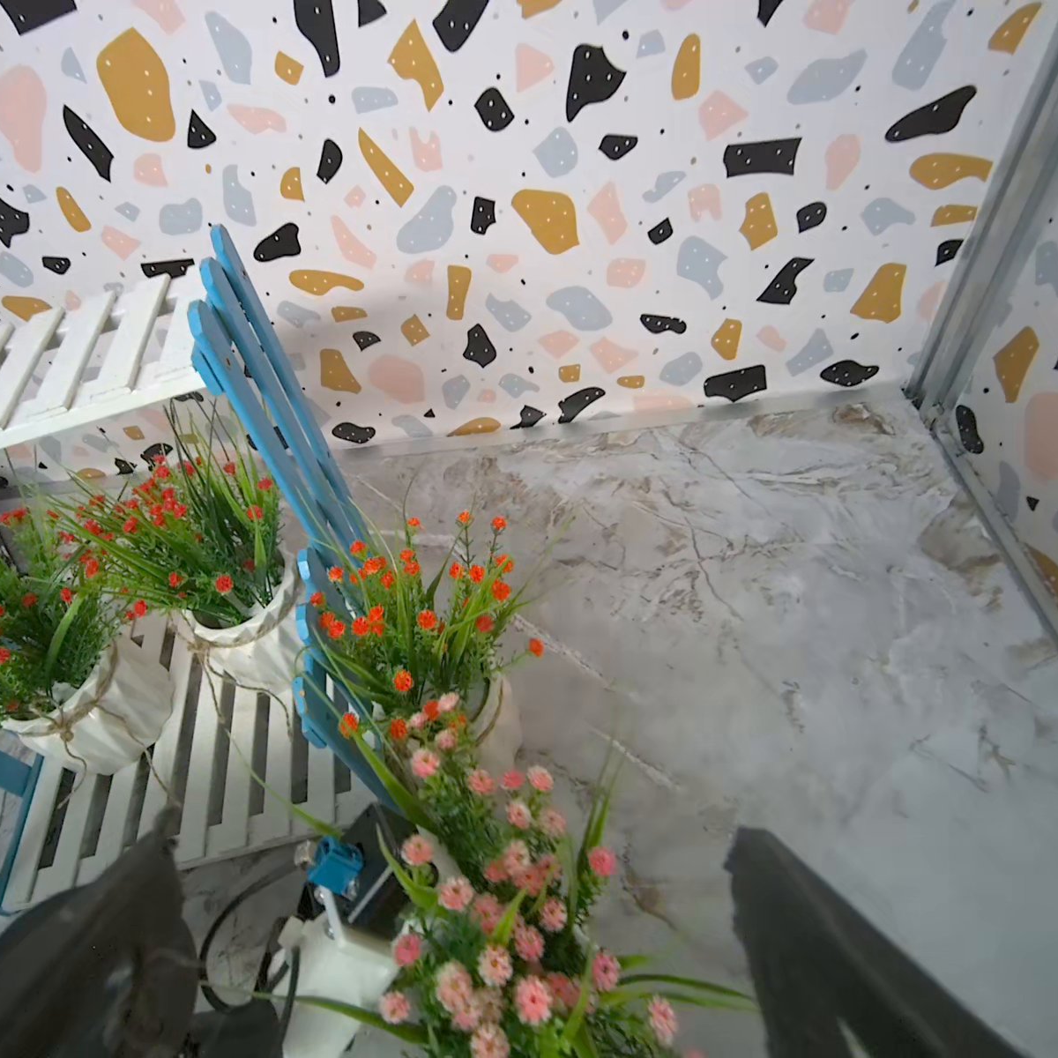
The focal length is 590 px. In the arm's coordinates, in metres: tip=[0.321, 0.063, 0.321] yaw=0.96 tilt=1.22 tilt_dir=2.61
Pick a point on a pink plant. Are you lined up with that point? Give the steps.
Pink plant: at (531, 989)
Going straight down, the gripper lands at: (546, 985)
Gap right in the picture ≈ -0.005 m
Gap up in the picture ≈ -0.001 m
Picture right, in the arm's axes = (cos(yaw), sin(yaw)) = (cos(0.96), sin(0.96)) = (0.574, 0.819)
Picture up, in the arm's axes = (-sin(yaw), cos(yaw)) = (-0.819, 0.574)
Move = gap right * picture right + gap up * picture up = -0.005 * (0.574, 0.819) + (-0.001) * (-0.819, 0.574) = (-0.002, -0.005) m
New position = tip + move = (0.321, 0.063) + (-0.002, -0.005) = (0.319, 0.058) m
Length of the move = sqrt((-0.002)^2 + (-0.005)^2) = 0.005 m
Lined up (within 0.02 m)? 0.005 < 0.02, so yes
